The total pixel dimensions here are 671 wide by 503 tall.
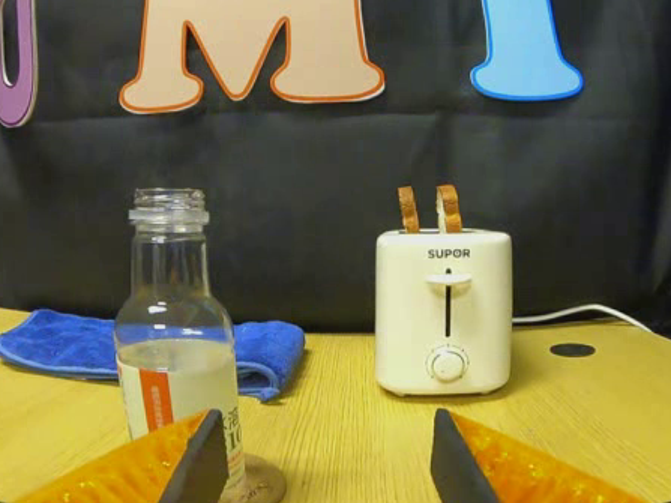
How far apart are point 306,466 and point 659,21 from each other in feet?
2.568

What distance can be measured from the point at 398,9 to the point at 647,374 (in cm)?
60.0

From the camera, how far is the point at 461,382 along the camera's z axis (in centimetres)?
39.3

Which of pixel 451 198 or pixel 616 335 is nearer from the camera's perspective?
pixel 451 198

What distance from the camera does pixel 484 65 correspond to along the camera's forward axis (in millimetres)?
574

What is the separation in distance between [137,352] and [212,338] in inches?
1.44

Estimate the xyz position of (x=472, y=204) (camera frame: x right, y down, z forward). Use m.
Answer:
(0.180, -0.068, 0.608)

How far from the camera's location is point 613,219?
58.0 cm

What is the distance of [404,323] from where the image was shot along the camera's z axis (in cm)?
40.7

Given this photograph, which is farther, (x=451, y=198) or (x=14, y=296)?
(x=14, y=296)

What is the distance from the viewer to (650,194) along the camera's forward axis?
1.852 ft

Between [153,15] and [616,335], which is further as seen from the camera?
[153,15]

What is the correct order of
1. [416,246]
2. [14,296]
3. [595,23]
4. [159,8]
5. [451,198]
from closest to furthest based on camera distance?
[416,246]
[451,198]
[595,23]
[159,8]
[14,296]

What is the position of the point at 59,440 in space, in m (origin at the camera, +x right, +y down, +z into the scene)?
(-0.208, 0.167, 0.293)

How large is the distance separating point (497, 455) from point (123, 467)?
0.328 feet

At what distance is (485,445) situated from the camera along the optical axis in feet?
0.401

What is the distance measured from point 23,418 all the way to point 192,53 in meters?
0.578

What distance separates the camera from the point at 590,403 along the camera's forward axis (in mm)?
356

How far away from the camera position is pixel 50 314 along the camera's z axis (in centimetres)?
58.5

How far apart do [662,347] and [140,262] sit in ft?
1.846

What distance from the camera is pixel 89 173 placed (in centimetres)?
66.4

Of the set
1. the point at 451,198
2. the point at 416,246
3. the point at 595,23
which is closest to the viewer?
the point at 416,246

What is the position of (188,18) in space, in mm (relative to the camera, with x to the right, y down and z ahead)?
(-222, -388, 609)
